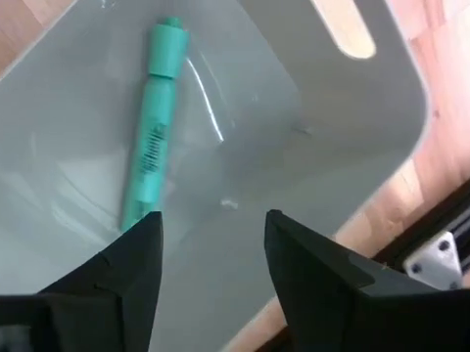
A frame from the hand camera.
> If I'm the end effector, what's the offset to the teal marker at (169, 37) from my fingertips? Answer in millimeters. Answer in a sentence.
Relative to the jaws and in their own frame, the teal marker is 20 millimeters to the left, 63 millimeters up and 76 millimeters forward.
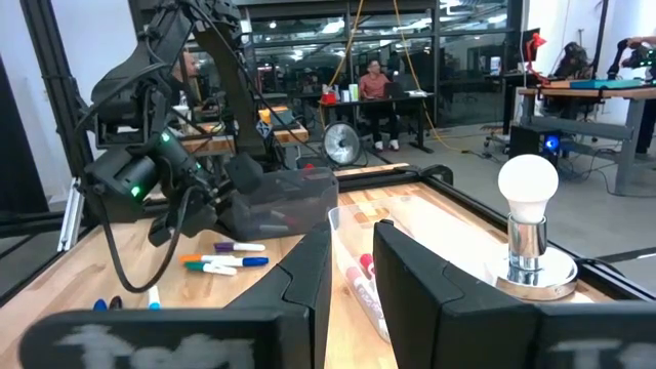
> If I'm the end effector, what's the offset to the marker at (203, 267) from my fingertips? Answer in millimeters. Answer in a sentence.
Relative to the jaws and in their own frame, the marker at (203, 267) is 191 millimeters to the left, 230 millimeters down and 313 millimeters forward.
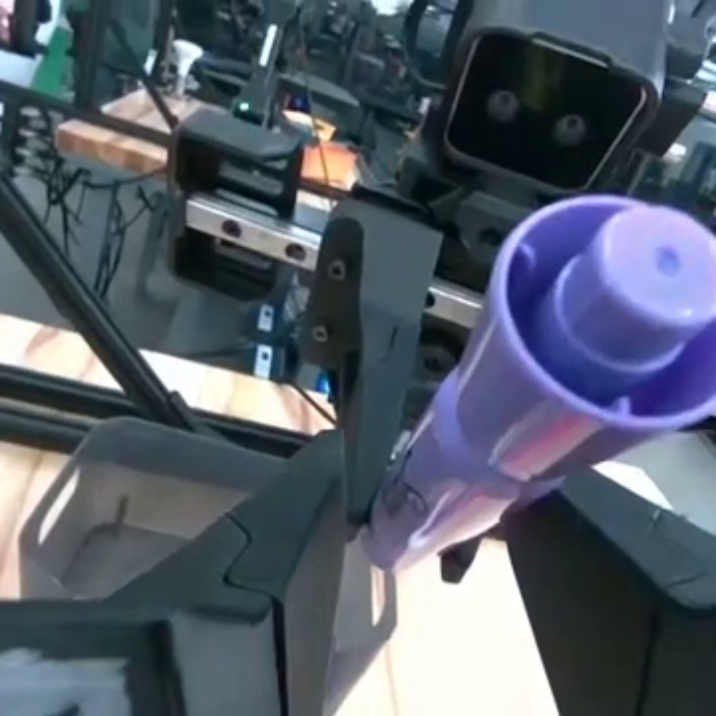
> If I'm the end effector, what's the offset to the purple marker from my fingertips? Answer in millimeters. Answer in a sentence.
Relative to the jaws and in their own frame, the purple marker is 9 millimeters to the right, 36 millimeters up and 45 millimeters back.
